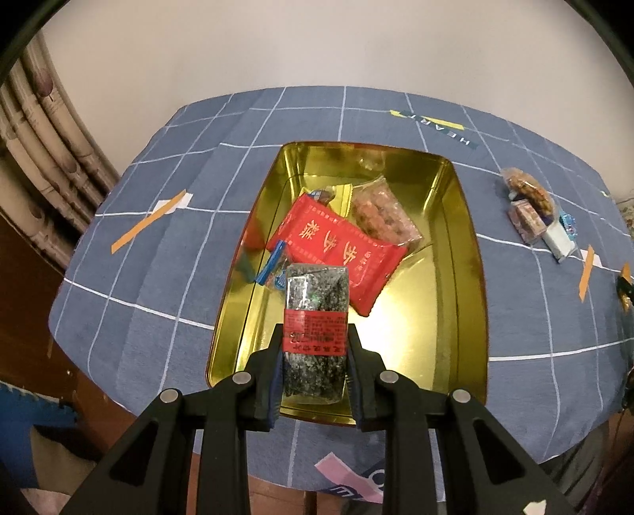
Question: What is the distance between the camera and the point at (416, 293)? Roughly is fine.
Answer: 20 centimetres

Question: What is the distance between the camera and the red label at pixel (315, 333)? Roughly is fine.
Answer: 10 centimetres

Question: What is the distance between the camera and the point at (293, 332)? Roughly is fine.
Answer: 10 centimetres

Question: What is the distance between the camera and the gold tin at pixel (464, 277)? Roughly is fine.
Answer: 17 centimetres

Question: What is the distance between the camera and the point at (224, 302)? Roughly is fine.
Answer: 15 centimetres

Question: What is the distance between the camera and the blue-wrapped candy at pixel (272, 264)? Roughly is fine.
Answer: 20 centimetres

